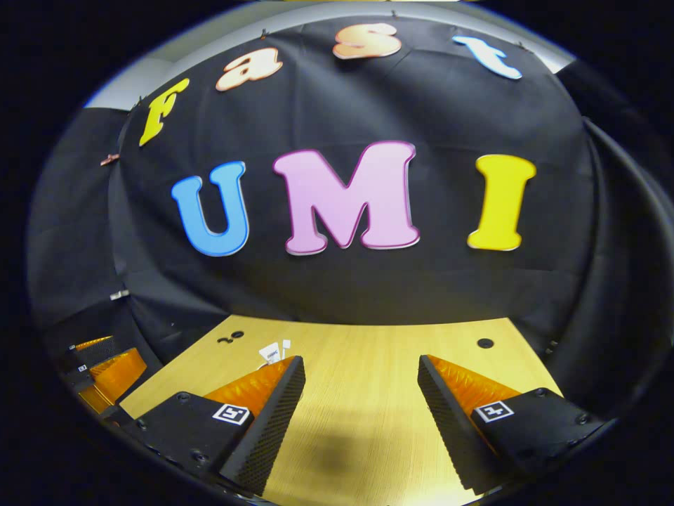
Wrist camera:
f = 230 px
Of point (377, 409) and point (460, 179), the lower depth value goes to point (377, 409).
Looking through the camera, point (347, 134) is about 0.486 meters away.
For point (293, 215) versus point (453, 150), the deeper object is point (293, 215).
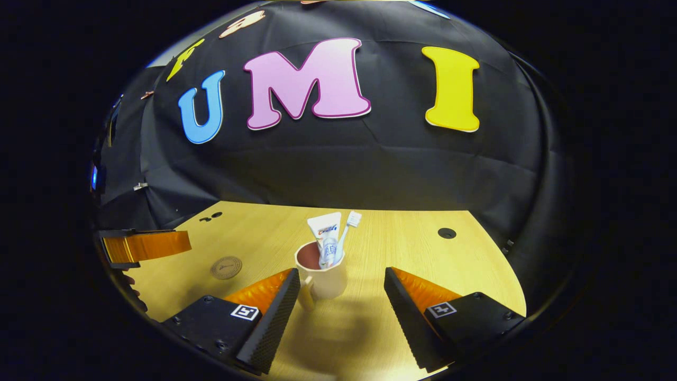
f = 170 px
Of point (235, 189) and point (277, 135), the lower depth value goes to point (277, 135).
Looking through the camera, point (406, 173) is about 0.455 meters away.
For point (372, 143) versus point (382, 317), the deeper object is point (372, 143).
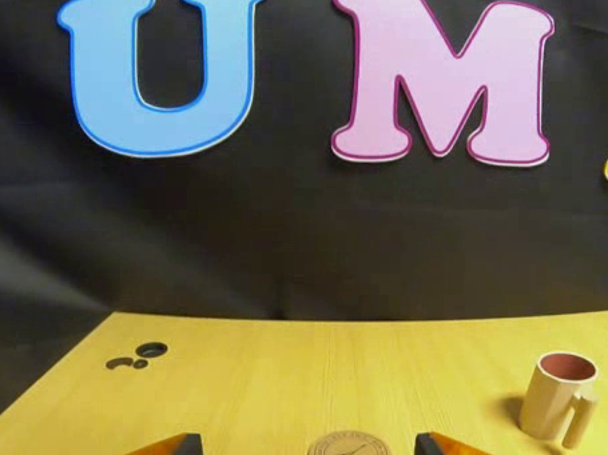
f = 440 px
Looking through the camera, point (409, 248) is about 0.676 meters away.
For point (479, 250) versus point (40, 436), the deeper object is point (479, 250).
